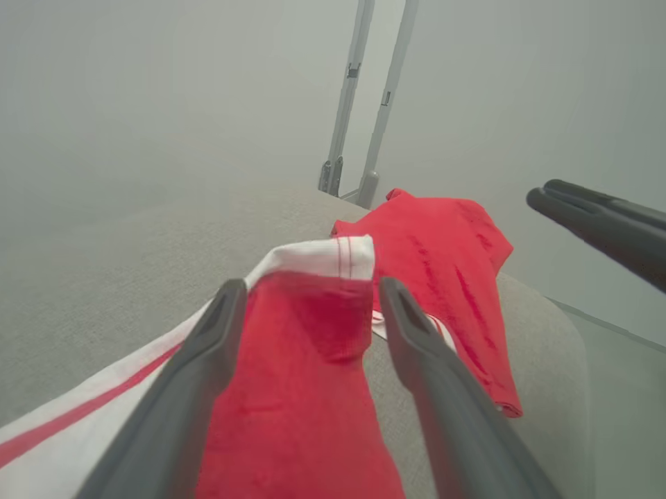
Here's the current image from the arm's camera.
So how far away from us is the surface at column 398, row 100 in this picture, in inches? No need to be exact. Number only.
37
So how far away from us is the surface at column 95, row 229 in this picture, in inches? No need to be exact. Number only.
13
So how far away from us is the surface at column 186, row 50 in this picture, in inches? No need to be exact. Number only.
24
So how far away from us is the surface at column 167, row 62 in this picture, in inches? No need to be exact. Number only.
23
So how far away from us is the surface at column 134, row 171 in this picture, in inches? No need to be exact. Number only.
24
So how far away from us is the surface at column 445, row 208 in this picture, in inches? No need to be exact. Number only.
15
